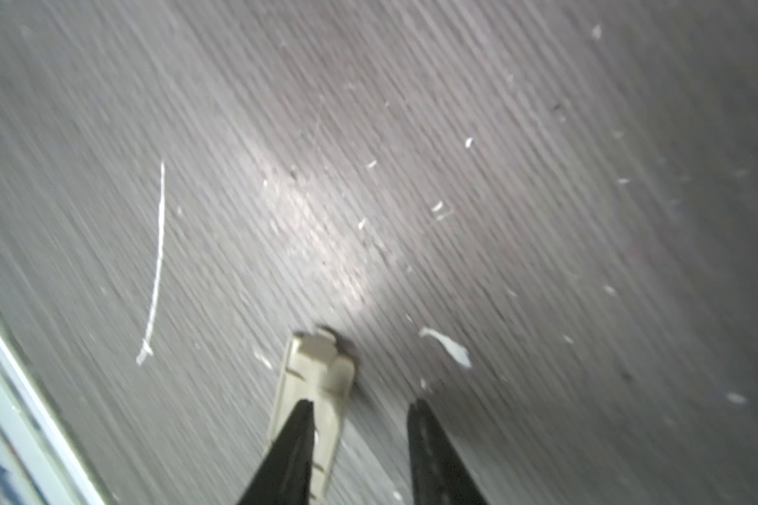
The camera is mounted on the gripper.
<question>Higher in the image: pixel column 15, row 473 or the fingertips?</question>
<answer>the fingertips</answer>
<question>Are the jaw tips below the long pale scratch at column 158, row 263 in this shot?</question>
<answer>yes</answer>
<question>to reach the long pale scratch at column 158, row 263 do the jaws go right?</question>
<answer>no</answer>
